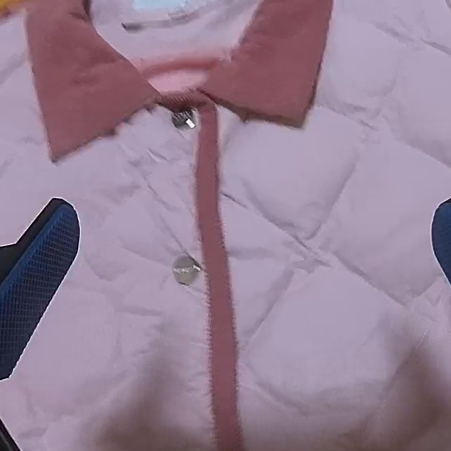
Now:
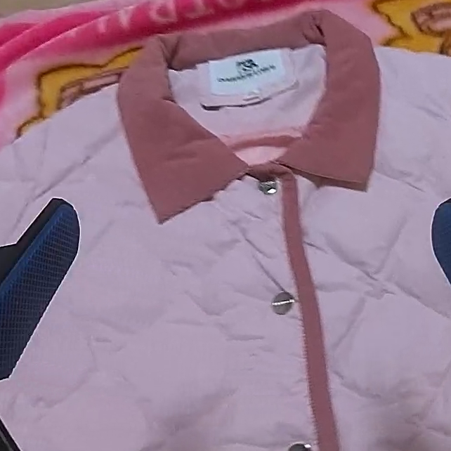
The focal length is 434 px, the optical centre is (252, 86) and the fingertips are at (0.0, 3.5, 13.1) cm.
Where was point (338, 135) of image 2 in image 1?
[272, 56]
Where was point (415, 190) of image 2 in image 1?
[368, 129]
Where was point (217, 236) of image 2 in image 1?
[115, 179]
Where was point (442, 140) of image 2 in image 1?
[409, 67]
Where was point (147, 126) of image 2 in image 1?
[52, 49]
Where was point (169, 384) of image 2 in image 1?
[50, 361]
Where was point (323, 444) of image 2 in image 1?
out of view
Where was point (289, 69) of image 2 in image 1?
out of view
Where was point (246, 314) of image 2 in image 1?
[142, 281]
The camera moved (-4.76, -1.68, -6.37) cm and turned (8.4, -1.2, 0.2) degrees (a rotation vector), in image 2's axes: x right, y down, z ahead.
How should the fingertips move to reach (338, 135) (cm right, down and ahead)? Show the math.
Match in image 1: (272, 56)
Lens distortion: small
Without the rotation = (272, 56) rotated by (-8.4, 1.2, -0.2) degrees = (281, 120)
Shift in x = 281 - 338 = -57 px
Pixels from centre = 281 - 252 = 29 px
Depth = (focal length · move right - pixels from centre · move ahead) / shift = (434 · (-4.76) - 29 · (-6.37)) / (-57) = (-2065.84 - (-184.73)) / (-57) = -1881.11 / (-57) = 33.0 cm
Right of the camera ≈ 6.7 cm
Down from the camera ≈ 3.8 cm
Offset = (right, down, depth) - fingertips = (6.7, 3.8, 33.0) - (0.0, 3.5, 13.1) = (6.7, 0.3, 19.9) cm
Would closing now pinch that exact spot? no
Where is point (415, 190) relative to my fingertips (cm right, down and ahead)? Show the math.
Match in image 1: (368, 129)
Lens distortion: too large to triangulate
Estimated depth ≈ 28.7 cm
Right of the camera ≈ 11.6 cm
Down from the camera ≈ 7.4 cm
Offset = (right, down, depth) - fingertips = (11.6, 7.4, 28.7) - (0.0, 3.5, 13.1) = (11.6, 3.9, 15.6) cm
Would closing now pinch that exact spot? no
